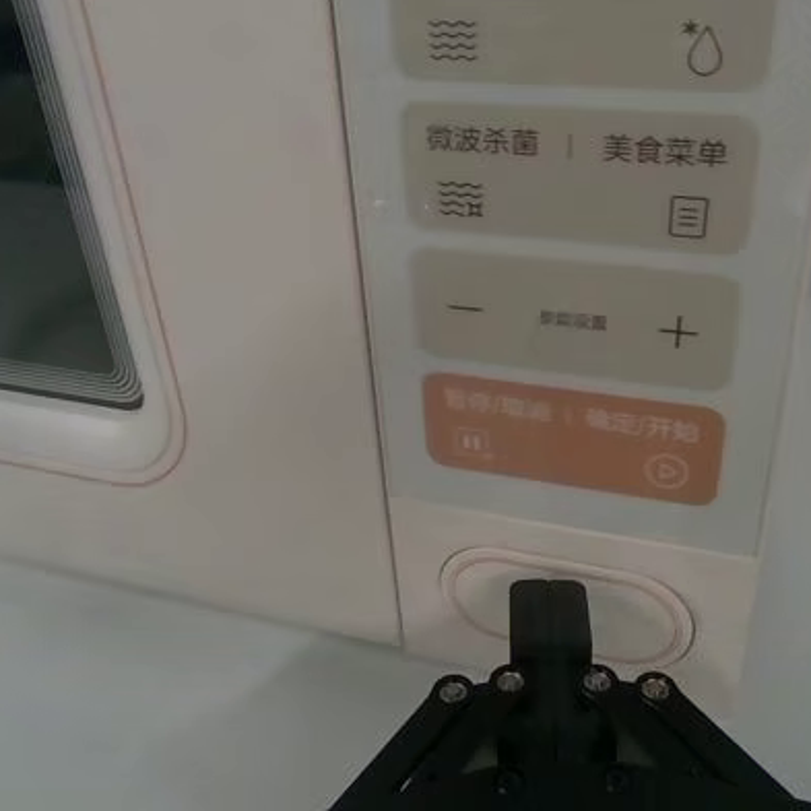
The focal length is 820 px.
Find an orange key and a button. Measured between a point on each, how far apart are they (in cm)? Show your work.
Orange key: at (572, 442), depth: about 16.0 cm
Button: at (642, 587), depth: about 17.4 cm
Offset in the image plane: about 3.7 cm
Depth offset = 17.4 - 16.0 = 1.4 cm
Total distance = sqrt(offset in the image plane^2 + depth offset^2) = sqrt(3.7^2 + 1.4^2) = 4.0 cm
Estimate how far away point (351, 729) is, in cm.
20.2
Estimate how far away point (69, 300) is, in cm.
18.7
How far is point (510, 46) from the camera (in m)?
0.127
